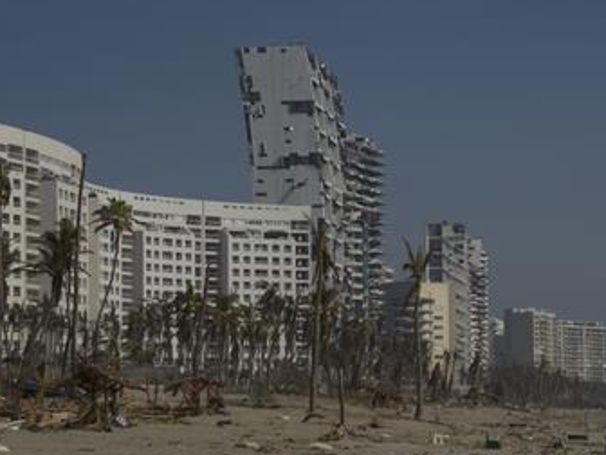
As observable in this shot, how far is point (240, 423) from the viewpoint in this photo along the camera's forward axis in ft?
128

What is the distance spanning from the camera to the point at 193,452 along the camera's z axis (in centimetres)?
2555

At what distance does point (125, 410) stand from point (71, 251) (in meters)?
27.7

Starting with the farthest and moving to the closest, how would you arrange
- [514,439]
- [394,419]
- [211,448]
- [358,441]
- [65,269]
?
[65,269] → [394,419] → [514,439] → [358,441] → [211,448]

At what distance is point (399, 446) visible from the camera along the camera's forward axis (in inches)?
1217

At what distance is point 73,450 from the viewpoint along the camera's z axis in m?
24.3

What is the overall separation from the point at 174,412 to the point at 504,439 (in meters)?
12.1

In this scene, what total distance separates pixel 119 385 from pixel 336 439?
609 cm

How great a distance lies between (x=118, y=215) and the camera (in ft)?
213

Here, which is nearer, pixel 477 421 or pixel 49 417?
pixel 49 417

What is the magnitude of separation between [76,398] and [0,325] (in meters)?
28.1

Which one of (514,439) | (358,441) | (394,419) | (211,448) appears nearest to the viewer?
(211,448)

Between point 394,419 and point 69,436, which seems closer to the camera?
point 69,436

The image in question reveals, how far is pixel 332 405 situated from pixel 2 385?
22.6 m

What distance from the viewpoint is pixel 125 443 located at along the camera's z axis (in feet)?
89.5

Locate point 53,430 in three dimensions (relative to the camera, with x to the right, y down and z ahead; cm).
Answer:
(-636, 518, 2999)

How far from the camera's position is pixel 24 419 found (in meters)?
31.4

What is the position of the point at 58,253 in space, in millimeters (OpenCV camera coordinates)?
(-13035, 1423, 63300)

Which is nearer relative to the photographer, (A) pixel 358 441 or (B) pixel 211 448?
(B) pixel 211 448

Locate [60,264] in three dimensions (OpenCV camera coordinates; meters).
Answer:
(-13.11, 2.03, 64.09)

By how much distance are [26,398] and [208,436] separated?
9732 mm

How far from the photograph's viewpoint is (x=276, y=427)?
39.2m

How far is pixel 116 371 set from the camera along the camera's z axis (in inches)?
1278
